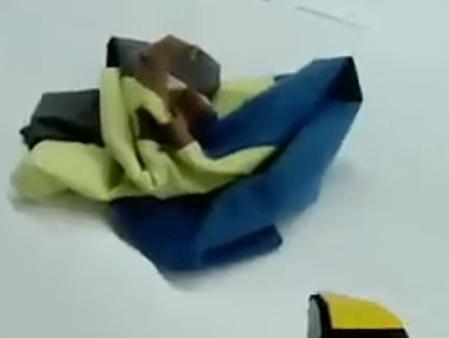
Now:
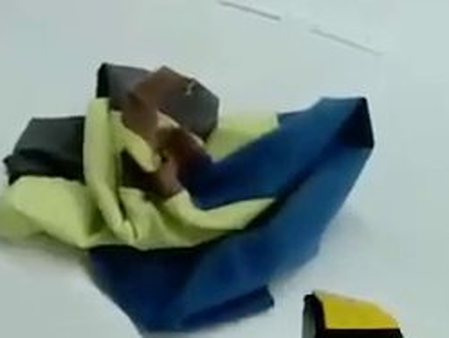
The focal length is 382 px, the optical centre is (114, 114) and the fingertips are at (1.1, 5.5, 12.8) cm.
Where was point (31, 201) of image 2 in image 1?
[53, 162]
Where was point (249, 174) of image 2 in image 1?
[252, 126]
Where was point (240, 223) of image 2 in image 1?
[246, 168]
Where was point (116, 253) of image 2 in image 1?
[136, 203]
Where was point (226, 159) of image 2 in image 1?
[230, 115]
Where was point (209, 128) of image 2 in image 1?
[213, 88]
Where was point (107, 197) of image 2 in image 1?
[125, 151]
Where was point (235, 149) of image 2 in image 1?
[237, 105]
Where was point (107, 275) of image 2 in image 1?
[127, 223]
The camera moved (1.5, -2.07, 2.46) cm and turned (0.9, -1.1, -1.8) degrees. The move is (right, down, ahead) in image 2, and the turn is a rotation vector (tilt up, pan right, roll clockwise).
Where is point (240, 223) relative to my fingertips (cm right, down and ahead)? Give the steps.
In image 1: (246, 168)
Lens distortion: too large to triangulate
Depth by eye: about 19.9 cm
Right of the camera: about 7.0 cm
Down from the camera: about 6.1 cm
From the fingertips = (right, down, depth) - fingertips = (7.0, 6.1, 19.9) - (1.1, 5.5, 12.8) = (5.9, 0.6, 7.1) cm
Is that point where the fingertips would close? no
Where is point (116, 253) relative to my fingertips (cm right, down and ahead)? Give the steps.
In image 1: (136, 203)
Lens distortion: too large to triangulate
Depth by eye: about 22.0 cm
Right of the camera: about 0.1 cm
Down from the camera: about 8.4 cm
From the fingertips = (right, down, depth) - fingertips = (0.1, 8.4, 22.0) - (1.1, 5.5, 12.8) = (-1.0, 2.9, 9.2) cm
Is that point where the fingertips would close? no
